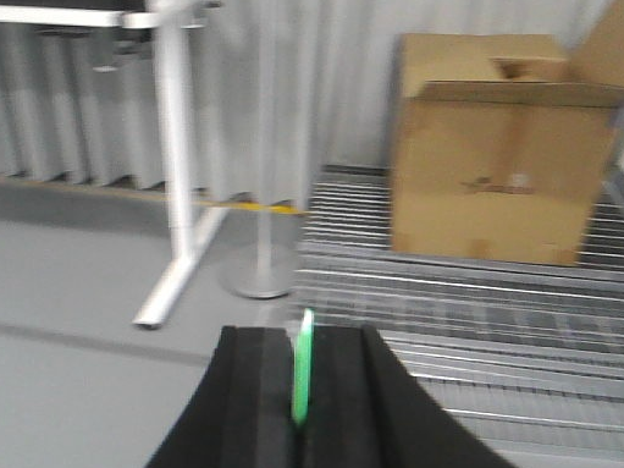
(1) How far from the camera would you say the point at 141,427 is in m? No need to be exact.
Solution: 1.4
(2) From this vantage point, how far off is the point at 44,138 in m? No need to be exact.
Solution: 2.2
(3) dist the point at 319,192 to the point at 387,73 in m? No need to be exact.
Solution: 0.5
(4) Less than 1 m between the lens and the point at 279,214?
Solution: nope
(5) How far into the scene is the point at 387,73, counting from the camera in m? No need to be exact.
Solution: 2.1
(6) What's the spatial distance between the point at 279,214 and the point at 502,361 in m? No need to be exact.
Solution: 1.0
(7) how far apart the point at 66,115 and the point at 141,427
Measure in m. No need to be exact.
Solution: 1.3
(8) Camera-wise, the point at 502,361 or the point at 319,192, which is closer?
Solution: point at 502,361
